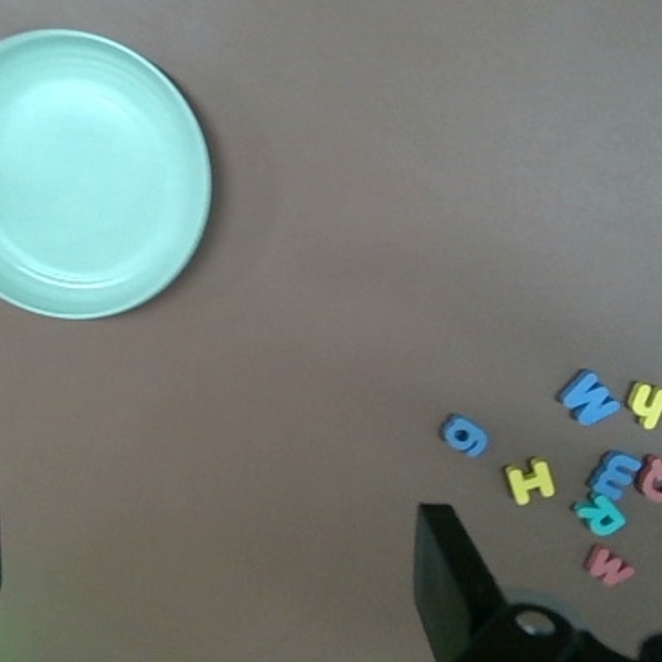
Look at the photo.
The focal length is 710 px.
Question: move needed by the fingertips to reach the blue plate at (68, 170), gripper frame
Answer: left 12.3 cm, then up 10.4 cm, then forward 35.3 cm

